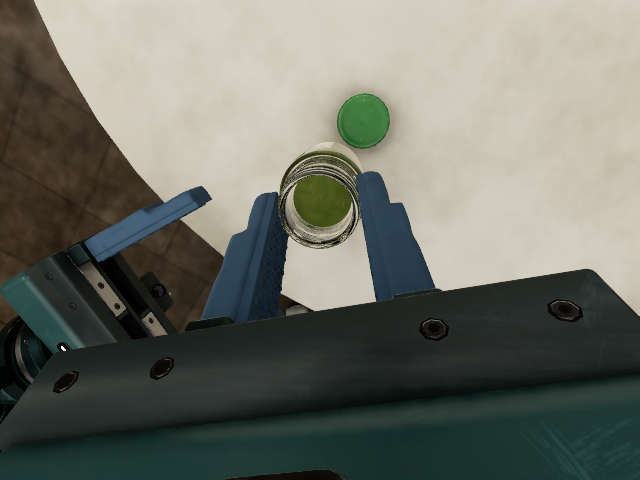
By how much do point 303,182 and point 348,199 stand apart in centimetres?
2.4

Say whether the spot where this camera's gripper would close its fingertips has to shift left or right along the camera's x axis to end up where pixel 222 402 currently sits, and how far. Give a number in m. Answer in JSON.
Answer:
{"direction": "left", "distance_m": 0.016}

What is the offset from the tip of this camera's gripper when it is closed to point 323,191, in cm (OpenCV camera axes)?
(0.1, -0.7, 1.7)

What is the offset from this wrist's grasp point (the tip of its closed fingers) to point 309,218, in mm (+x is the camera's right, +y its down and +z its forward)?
(-6, 6, 21)

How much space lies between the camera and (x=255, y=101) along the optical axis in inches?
10.44

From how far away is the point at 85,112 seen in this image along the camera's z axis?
102.1 cm

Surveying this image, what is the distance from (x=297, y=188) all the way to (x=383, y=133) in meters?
0.109

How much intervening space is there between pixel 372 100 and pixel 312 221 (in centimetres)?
11.9

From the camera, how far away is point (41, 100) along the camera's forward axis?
101.9cm

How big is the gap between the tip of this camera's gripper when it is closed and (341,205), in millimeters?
21

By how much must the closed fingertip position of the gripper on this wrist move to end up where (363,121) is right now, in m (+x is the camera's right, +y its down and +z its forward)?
(0.031, -0.068, 0.095)

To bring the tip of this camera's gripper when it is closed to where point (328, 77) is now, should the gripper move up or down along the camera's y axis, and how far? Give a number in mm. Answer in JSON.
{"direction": "up", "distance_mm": 104}

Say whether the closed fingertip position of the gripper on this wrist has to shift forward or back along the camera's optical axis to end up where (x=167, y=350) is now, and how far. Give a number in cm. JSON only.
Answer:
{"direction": "back", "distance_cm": 8.3}

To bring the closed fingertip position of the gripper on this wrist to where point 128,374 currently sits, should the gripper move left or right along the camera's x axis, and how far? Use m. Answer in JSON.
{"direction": "left", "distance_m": 0.037}

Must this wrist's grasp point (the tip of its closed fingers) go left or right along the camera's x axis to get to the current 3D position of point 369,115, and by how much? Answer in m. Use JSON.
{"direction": "right", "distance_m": 0.035}

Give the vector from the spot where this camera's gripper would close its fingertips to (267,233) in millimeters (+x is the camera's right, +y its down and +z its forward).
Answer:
(-19, 14, -30)

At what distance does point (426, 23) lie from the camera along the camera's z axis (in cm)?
24.0

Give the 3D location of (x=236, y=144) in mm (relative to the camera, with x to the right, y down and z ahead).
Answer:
(-67, -77, 277)

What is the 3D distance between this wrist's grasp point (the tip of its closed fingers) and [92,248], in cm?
14.3

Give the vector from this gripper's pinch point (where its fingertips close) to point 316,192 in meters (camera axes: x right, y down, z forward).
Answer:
(-0.002, -0.007, 0.017)
